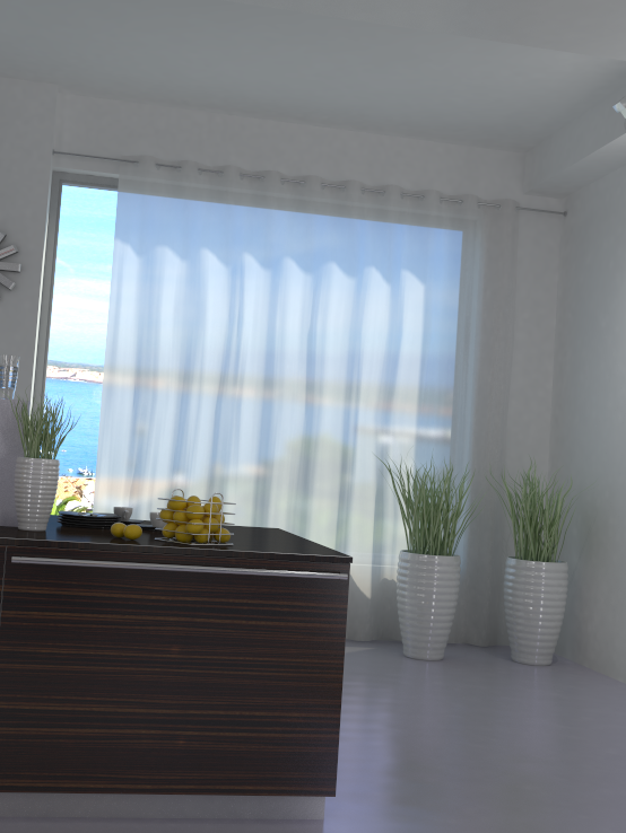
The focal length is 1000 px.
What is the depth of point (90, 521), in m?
3.789
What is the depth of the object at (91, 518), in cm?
380.0
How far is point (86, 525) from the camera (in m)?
3.788
